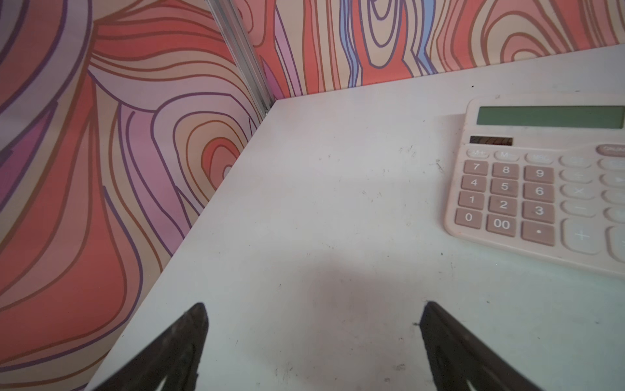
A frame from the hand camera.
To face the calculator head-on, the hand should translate 17.7 centimetres to the right and 0.6 centimetres up.
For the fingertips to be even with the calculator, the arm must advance 8.8 centimetres.
